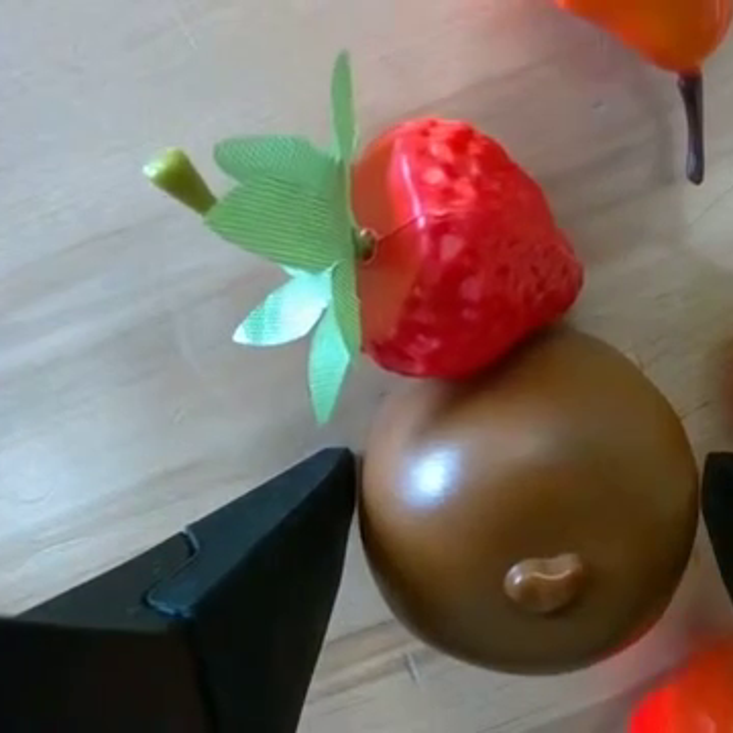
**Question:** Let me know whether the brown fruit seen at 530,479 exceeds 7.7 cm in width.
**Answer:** no

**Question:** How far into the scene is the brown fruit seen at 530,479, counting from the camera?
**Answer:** approximately 8 cm

